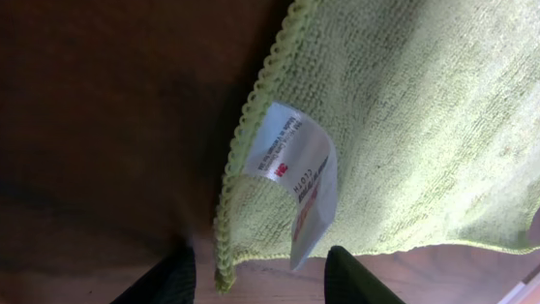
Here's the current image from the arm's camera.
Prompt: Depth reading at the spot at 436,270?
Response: approximately 27.2 cm

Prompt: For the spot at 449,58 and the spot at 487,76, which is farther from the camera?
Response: the spot at 487,76

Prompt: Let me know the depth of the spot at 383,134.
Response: approximately 10.7 cm

